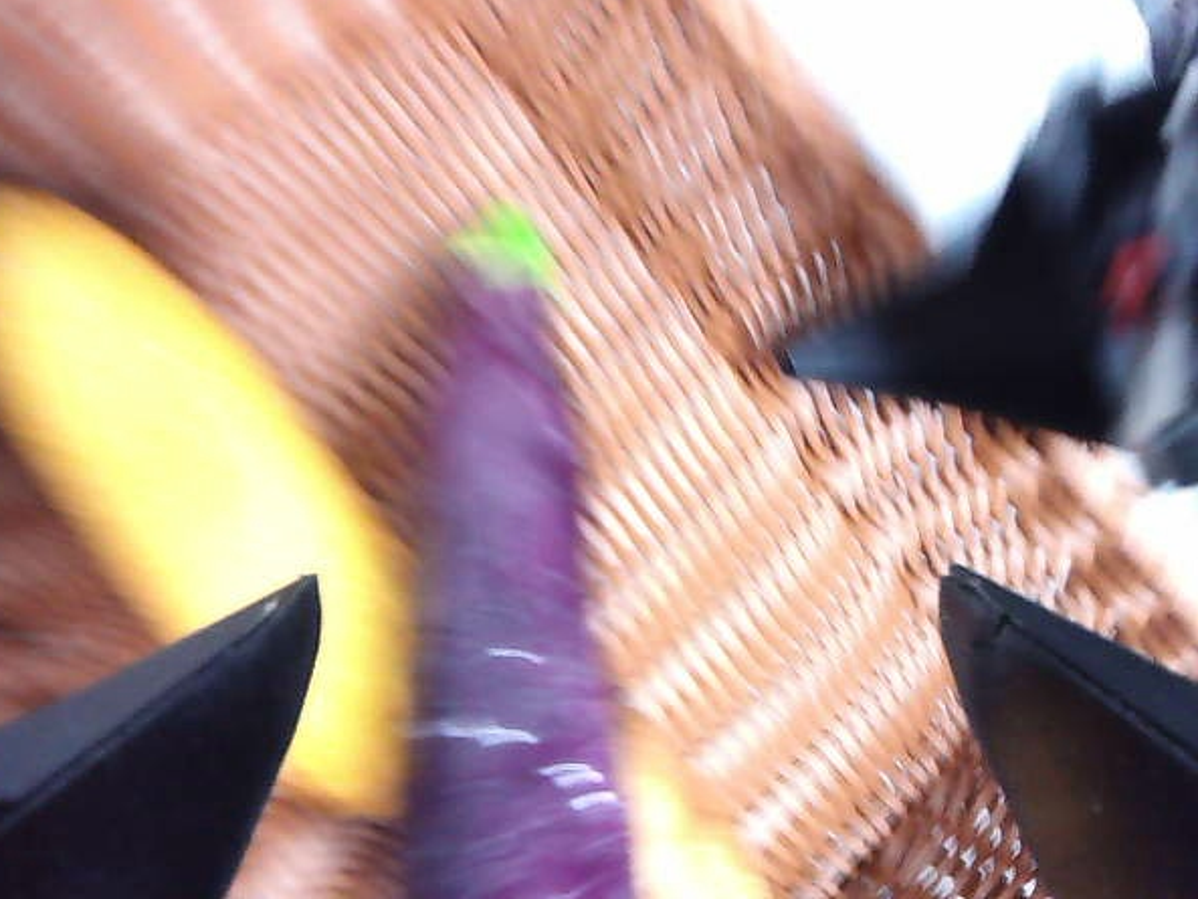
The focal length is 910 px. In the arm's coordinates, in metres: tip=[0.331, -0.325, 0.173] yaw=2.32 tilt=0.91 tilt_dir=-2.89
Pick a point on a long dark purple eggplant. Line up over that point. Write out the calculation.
Long dark purple eggplant: pixel (544, 839)
Where the gripper would land: (455, 665)
Offset right in the image ~ -0.034 m (measured parallel to the ground, though from here the point appears right of the landing spot)
Offset up in the image ~ -0.030 m
Image right, in the arm's axes = (cos(yaw), sin(yaw)) = (cos(2.32), sin(2.32)) = (-0.681, 0.732)
Image up, in the arm's axes = (-sin(yaw), cos(yaw)) = (-0.732, -0.681)
Move = offset right * image right + offset up * image up = -0.034 * (-0.681, 0.732) + (-0.030) * (-0.732, -0.681) = (0.045, -0.004) m
Goal = tip + move = (0.331, -0.325) + (0.045, -0.004) = (0.376, -0.329) m
Length of the move = sqrt(0.045**2 + (-0.004)**2) = 0.045 m
Lined up already (within 0.02 m)? 0.045 >= 0.02, so no
